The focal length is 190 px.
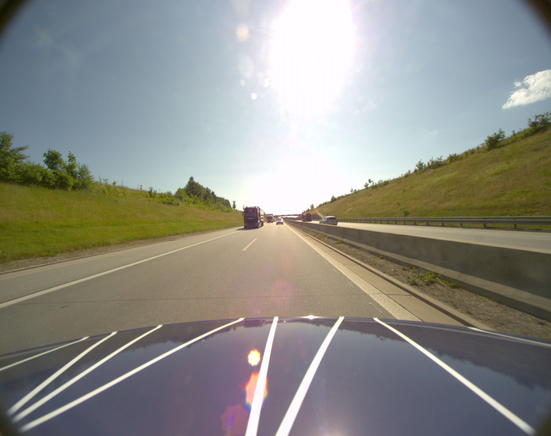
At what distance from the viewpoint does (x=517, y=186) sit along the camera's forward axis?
19.9 m

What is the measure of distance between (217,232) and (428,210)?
29582 millimetres

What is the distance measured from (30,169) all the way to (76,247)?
12.8m

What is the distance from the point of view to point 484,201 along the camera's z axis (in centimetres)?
2082

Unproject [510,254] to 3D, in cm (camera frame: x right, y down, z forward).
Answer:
(818, 118, 676)

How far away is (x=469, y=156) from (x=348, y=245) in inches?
2171

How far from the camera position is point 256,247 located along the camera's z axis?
1106 centimetres

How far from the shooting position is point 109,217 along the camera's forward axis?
1716 cm

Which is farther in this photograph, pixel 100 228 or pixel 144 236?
pixel 144 236

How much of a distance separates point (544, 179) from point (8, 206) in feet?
139

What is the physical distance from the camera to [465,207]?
850 inches

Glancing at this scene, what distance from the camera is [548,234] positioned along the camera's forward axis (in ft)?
38.7

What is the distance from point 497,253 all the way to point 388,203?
40.1 metres

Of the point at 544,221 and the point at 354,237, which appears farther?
the point at 544,221

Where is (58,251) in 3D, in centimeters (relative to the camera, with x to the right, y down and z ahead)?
(-1098, 160, 974)

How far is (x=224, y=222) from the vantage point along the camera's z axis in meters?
44.1

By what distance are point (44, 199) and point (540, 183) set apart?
4251 centimetres

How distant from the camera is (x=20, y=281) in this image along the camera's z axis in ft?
19.4

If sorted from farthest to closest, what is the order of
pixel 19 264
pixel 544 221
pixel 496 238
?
1. pixel 544 221
2. pixel 496 238
3. pixel 19 264

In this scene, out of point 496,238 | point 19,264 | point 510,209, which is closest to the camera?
point 19,264

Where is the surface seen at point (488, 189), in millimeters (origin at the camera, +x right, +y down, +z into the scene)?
(24430, -3498, 22340)

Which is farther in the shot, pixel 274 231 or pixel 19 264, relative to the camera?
pixel 274 231

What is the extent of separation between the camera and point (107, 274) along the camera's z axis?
6.49 m
